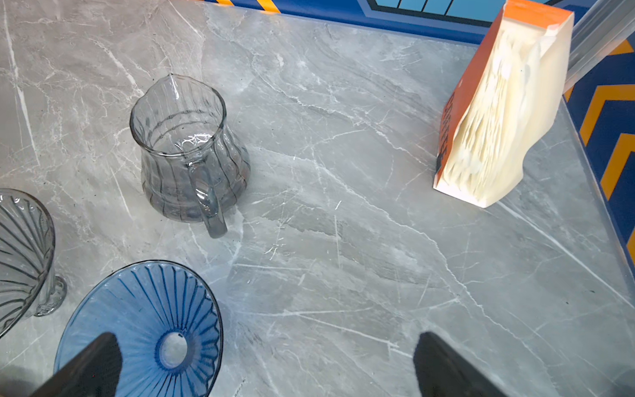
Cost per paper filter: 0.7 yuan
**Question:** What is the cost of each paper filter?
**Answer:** 0.7 yuan

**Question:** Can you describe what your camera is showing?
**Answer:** A grey marble-patterned surface holds a clear glass pitcher, a ribbed blue vessel, part of a ribbed glass item at the left edge, and an orange package of off-white papery sheets, with dark gripper tips at the bottom.

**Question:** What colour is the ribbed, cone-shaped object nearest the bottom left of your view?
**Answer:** Translucent blue

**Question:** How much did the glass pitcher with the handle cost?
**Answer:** I can't tell what the pitcher cost from a photo.

**Question:** In this picture, how far from the camera is the filter pack @ (504, 110) in meters? Tell me briefly.
**Answer:** The depth is 0.280 m.

